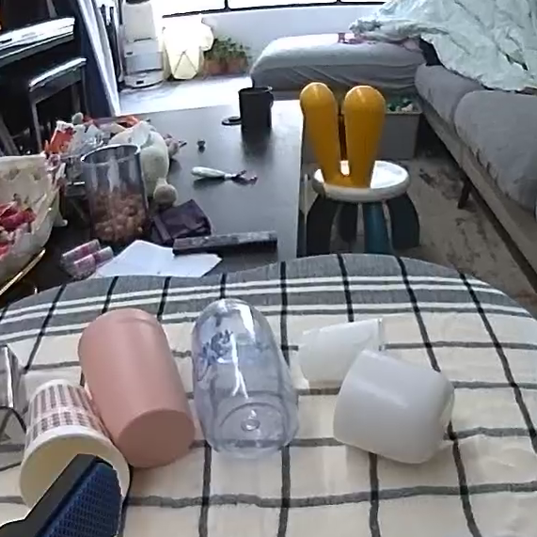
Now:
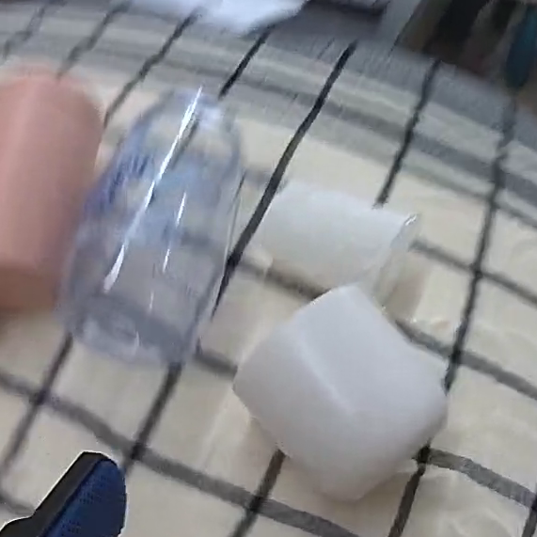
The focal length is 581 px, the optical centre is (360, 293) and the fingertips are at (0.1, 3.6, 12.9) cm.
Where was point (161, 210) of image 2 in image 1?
[247, 352]
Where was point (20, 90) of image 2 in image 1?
[113, 322]
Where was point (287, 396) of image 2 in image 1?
[365, 412]
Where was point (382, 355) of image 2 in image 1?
[404, 369]
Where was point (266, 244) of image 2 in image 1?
[302, 374]
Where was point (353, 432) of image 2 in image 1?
[411, 413]
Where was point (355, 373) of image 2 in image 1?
[395, 381]
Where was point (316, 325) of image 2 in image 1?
[362, 370]
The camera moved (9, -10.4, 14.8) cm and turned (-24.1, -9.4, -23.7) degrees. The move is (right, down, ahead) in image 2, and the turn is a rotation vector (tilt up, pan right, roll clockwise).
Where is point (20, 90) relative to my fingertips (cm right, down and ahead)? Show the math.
Match in image 1: (113, 322)
Lens distortion: too large to triangulate
Depth ≈ 23.3 cm
Right of the camera ≈ -16.4 cm
Down from the camera ≈ -9.8 cm
Offset = (right, down, depth) - fingertips = (-16.4, -9.8, 23.3) - (0.1, 3.6, 12.9) = (-16.5, -13.4, 10.4) cm
Is that point where the fingertips would close? no
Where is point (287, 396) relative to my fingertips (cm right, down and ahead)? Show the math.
Match in image 1: (365, 412)
Lens distortion: small
Corrected for the turn = (365, 412) rotated by (24.1, 9.4, 23.7) degrees = (462, 182)
Disparity in y = 182 - 396 = -214 px
Pixels from centre = 182 - 293 = -111 px
Depth = (focal length × move down - pixels from centre × move ahead) / disparity = (581 × (-10.4) - (-111) × 14.8) / (-214) = (-6042.4 - (-1642.8)) / (-214) = -4399.6 / (-214) = 20.6 cm
Right of the camera = (x - centre x) × depth / focal length = (287 - 360) × 20.6 / 581 = -2.6 cm
Down from the camera = (y - centre y) × depth / focal length = (396 - 293) × 20.6 / 581 = 3.7 cm
Offset = (right, down, depth) - fingertips = (-2.6, 3.7, 20.6) - (0.1, 3.6, 12.9) = (-2.7, 0.1, 7.7) cm
Is that point where the fingertips would close? no
